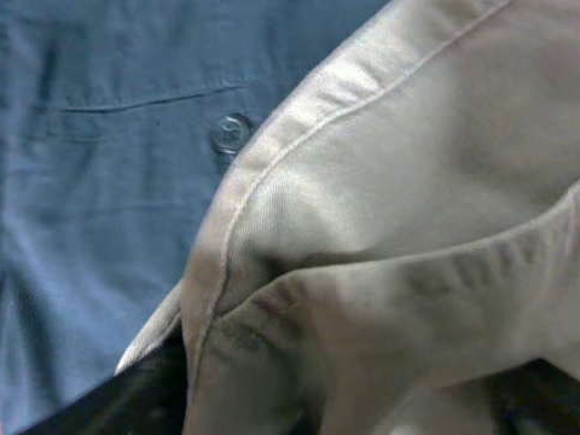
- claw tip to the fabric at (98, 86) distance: 15.1 cm.
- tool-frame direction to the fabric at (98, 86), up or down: Up.
